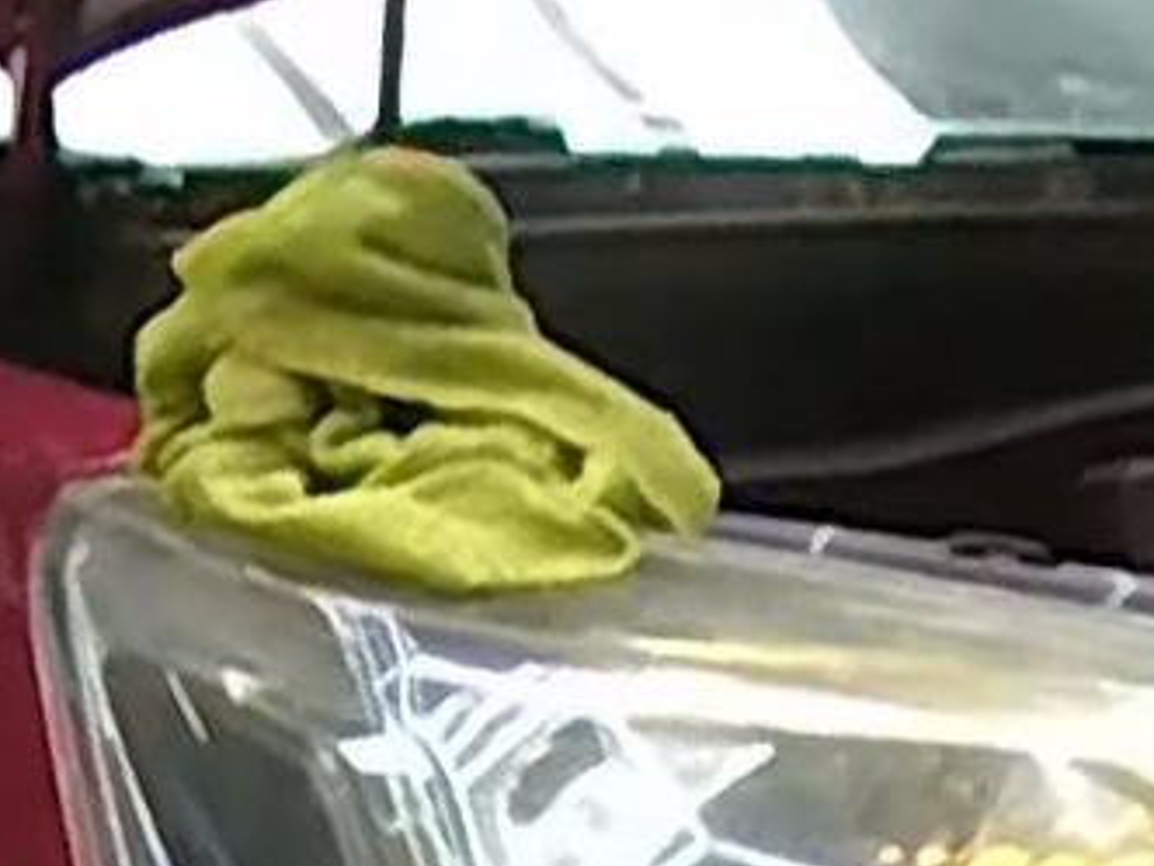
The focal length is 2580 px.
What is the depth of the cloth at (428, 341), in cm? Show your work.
Endpoints: (131, 463), (711, 463)
Physical size ~ 12.1 cm
Size in the image = 711 - 131 = 580 px
Depth = focal length * physical size / size in the image = 2580 * 12.1 / 580 = 53.8 cm
